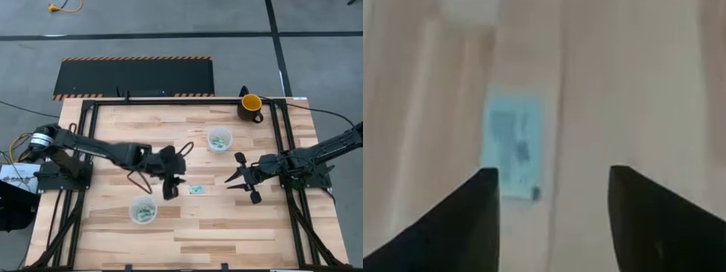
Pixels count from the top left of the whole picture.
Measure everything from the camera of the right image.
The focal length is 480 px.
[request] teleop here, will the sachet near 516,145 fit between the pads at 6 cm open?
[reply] Yes
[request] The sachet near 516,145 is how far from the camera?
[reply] 27.8 cm.
